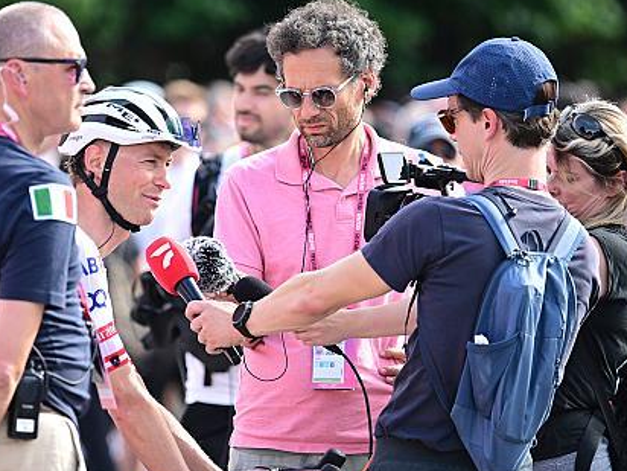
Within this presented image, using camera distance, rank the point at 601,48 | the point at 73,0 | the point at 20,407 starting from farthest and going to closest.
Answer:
the point at 601,48 → the point at 73,0 → the point at 20,407

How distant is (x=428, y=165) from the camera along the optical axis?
32.2ft

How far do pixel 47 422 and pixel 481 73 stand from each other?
1.35 meters

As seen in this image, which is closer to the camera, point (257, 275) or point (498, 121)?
point (498, 121)

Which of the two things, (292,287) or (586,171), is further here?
(586,171)

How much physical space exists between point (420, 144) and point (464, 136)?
766 centimetres

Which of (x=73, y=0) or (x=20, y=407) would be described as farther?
(x=73, y=0)

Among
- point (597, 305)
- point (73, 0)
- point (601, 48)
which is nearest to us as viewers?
point (597, 305)

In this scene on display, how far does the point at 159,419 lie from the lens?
9.26 meters

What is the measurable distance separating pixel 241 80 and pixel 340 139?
158 inches

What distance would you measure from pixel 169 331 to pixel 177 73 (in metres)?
34.7

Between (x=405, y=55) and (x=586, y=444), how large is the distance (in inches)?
1619

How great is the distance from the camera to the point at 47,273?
8051mm

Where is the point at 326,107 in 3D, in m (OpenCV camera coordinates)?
(0.04, -0.37, 10.73)

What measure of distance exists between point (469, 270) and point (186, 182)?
667cm

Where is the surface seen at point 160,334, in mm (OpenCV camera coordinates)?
(-604, 391, 14527)

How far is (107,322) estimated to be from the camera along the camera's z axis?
29.8 feet

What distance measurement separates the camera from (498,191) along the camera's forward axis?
8.55 m

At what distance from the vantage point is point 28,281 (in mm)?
7995

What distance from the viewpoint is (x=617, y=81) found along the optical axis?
56017 millimetres

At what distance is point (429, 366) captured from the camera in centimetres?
841

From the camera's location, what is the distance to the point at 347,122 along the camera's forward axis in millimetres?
10797

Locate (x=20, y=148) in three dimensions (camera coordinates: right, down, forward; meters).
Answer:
(-0.67, -0.20, 8.36)
